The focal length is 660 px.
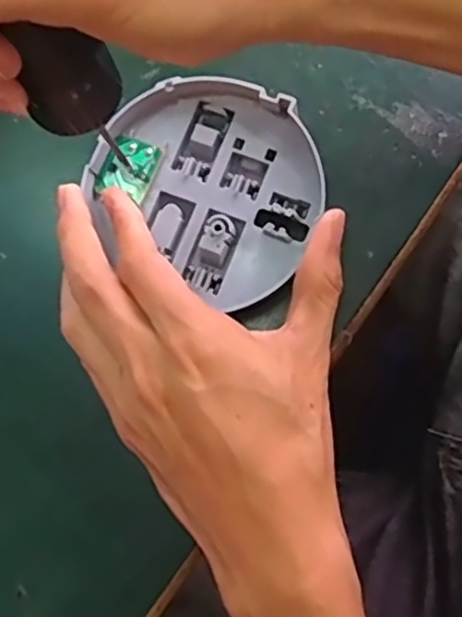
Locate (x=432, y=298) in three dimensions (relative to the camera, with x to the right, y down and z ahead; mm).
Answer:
(174, -9, 555)

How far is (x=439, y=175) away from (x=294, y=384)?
12.3 cm

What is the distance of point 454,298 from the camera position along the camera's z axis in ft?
1.693

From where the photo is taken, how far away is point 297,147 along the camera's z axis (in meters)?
0.288

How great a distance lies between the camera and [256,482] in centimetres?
24.7

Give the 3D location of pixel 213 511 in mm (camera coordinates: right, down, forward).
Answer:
(-5, 74, 256)

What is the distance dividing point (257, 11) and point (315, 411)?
0.150 meters

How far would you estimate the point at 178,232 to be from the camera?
11.61 inches

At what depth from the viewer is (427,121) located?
0.984 ft

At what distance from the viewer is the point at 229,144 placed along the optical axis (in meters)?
0.295

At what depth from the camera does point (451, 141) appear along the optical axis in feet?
0.974

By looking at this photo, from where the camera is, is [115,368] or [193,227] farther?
[193,227]

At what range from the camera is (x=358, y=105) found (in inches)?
12.03

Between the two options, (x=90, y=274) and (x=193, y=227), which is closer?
(x=90, y=274)

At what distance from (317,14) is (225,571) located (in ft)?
0.663

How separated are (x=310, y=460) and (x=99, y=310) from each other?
10.0 cm

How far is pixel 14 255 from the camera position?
31.6cm

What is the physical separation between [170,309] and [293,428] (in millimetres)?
64

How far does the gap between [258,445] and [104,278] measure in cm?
8.8

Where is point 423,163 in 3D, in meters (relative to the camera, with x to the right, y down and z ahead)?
(0.091, -0.068, 0.297)
